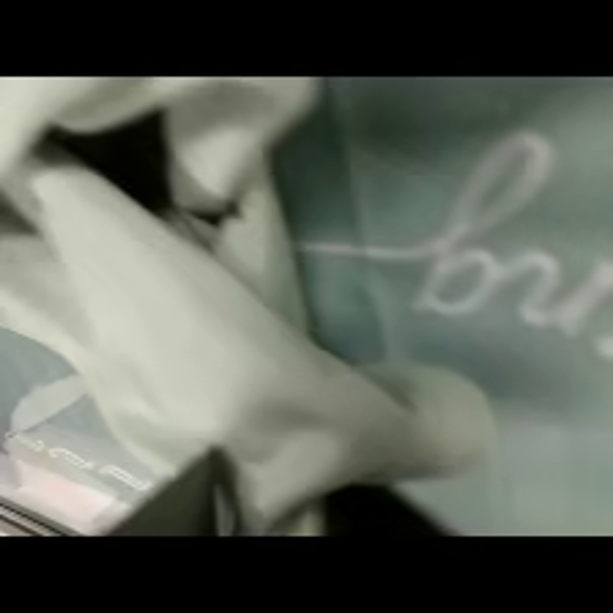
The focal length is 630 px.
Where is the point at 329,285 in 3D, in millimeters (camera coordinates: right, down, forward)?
(17, -14, 163)

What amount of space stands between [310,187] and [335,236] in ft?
0.044

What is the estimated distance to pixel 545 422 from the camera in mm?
157

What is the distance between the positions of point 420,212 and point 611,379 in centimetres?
5.6

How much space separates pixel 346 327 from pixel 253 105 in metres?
0.064

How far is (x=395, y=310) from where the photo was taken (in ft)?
0.530

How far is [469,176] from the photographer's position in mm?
131

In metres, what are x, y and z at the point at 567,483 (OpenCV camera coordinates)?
(0.079, 0.037, 0.164)

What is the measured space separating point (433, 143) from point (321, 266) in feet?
0.138

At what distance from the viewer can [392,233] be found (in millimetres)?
149

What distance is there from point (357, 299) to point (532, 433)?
56mm

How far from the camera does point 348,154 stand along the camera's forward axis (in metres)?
0.140

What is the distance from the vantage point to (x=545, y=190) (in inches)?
4.87

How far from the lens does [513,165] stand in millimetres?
124

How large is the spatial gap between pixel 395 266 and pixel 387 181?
0.022 metres

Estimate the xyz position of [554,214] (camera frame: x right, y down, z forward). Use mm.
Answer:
(58, -25, 126)

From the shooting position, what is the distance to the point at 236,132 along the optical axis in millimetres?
137

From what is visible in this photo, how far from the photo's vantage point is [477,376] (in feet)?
0.503
